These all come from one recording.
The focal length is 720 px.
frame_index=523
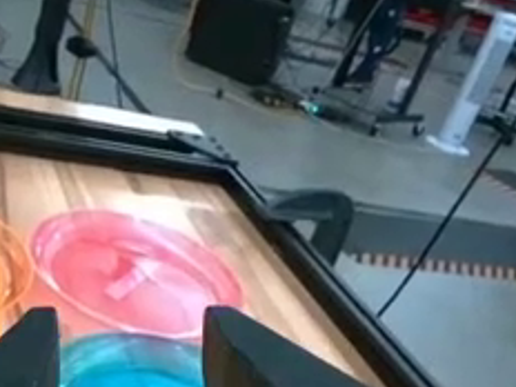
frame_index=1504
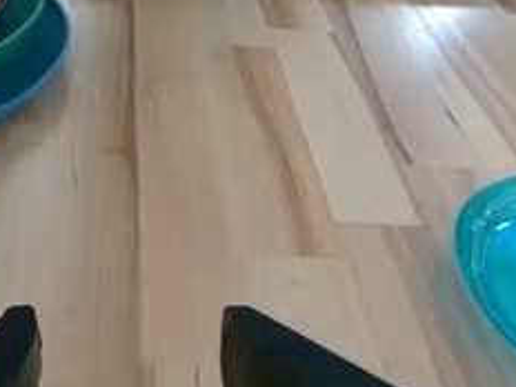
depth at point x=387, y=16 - 56 centimeters
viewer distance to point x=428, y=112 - 46 centimeters
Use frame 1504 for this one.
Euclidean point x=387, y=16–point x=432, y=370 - 33 centimeters
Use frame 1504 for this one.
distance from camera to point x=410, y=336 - 31 centimeters
